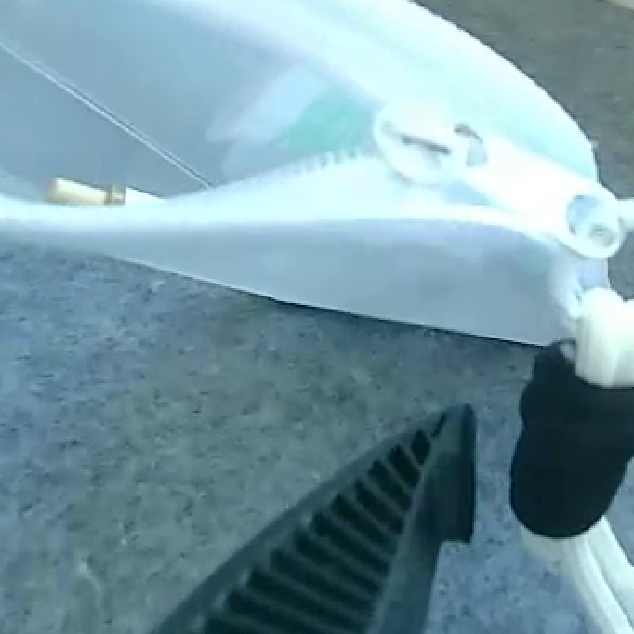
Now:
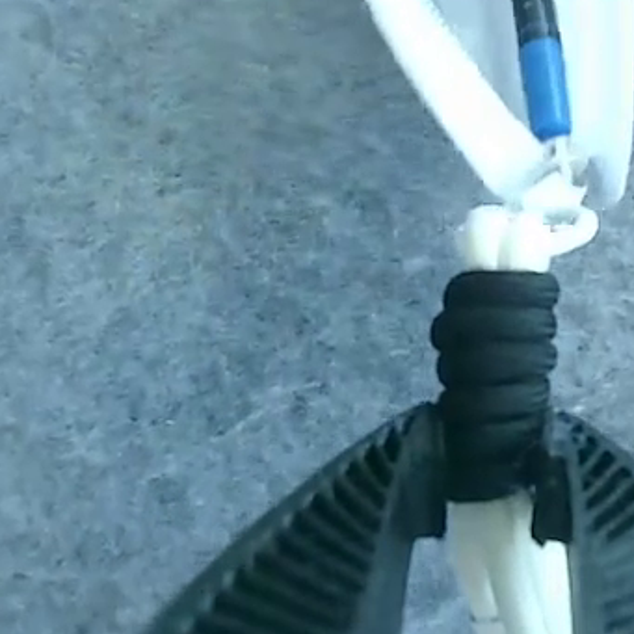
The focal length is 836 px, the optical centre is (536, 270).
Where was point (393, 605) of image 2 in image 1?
on the gripper
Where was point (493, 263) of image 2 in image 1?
moved
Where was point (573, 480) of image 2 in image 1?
on the gripper
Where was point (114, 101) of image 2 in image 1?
out of view
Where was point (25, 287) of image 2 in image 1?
out of view
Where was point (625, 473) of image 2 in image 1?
on the gripper
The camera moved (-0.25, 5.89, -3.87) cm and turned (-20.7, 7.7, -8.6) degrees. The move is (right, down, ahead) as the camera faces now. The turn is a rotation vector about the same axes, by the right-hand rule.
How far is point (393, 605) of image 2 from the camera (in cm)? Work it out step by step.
Same point in image 1: it moves with the camera, so can't triangulate
Depth by eye ~ 9.7 cm
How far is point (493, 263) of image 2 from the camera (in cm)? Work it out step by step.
Same point in image 1: it moved, so can't triangulate
Depth by eye ~ 13.7 cm
